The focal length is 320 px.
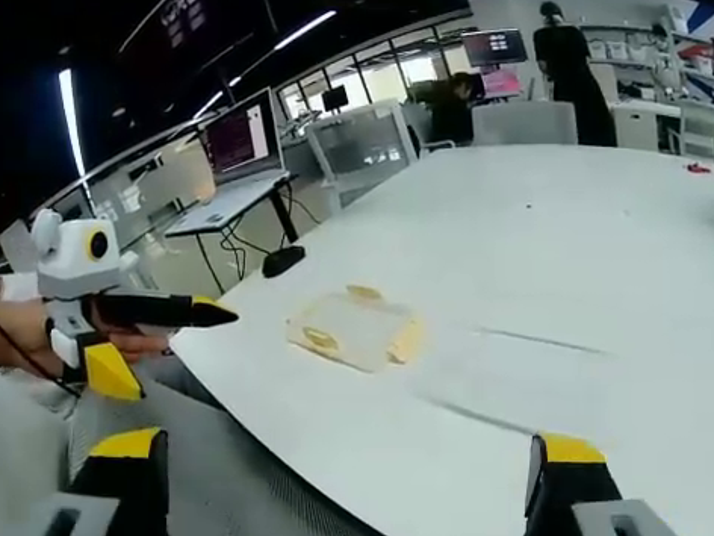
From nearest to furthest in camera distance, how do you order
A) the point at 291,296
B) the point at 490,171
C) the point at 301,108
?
the point at 291,296 → the point at 490,171 → the point at 301,108

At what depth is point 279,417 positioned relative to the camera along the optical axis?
315 mm

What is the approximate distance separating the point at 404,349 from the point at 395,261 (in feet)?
0.701

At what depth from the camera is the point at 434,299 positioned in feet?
1.364

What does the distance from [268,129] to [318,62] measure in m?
5.204

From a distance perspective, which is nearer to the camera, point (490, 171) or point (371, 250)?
point (371, 250)

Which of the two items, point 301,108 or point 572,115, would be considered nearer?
point 572,115

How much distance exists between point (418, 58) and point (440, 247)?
514.8 centimetres

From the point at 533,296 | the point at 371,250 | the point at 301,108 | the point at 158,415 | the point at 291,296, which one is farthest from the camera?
the point at 301,108

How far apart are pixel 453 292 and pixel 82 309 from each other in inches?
16.53

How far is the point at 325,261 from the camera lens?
626mm

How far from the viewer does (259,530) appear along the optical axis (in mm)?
170

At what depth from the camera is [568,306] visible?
0.317 m

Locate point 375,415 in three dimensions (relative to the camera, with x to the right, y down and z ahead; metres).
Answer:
(0.019, 0.143, 0.286)

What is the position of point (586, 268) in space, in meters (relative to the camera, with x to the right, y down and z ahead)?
(0.317, -0.002, 0.357)

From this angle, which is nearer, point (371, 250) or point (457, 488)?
point (457, 488)

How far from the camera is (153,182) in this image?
4829 mm

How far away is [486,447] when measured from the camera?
0.719 feet

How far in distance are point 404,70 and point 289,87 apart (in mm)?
2157

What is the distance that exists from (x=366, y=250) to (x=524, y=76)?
403.6cm

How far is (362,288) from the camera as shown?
1.453ft

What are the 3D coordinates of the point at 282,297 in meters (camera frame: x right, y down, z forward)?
(-0.133, 0.052, 0.552)

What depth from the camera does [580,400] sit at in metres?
0.216
